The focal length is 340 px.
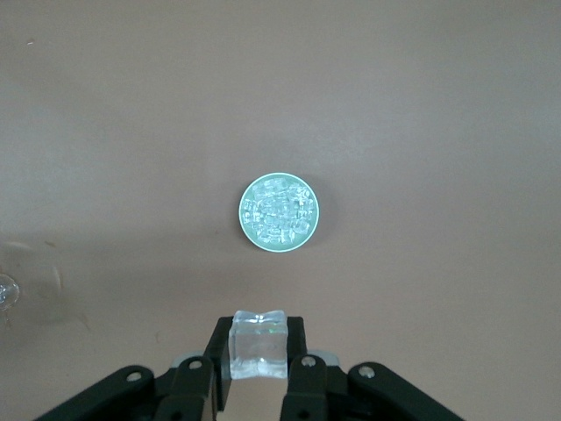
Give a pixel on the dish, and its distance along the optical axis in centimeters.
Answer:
(245, 210), 57.2 centimeters

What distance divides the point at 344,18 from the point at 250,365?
24.14 inches

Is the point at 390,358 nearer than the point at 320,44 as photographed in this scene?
No

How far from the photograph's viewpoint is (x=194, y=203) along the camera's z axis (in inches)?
24.24

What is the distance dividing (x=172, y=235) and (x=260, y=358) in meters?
0.52

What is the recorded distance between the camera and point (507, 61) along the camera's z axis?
59.9 centimetres

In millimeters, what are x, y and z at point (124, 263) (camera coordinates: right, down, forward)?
(-293, 95, 624)

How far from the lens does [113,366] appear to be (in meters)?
0.64

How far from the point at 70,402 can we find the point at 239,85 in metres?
0.57

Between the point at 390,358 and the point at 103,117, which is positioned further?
the point at 390,358

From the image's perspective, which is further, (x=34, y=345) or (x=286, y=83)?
(x=34, y=345)

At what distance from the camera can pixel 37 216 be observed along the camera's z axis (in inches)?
24.12

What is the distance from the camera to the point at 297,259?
628mm

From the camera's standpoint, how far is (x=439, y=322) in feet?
2.12

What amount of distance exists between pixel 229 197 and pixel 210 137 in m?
0.11

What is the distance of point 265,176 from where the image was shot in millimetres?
564

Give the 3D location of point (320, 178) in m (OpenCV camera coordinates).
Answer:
(0.068, -0.060, 0.615)

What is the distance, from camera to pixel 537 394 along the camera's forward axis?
0.66m
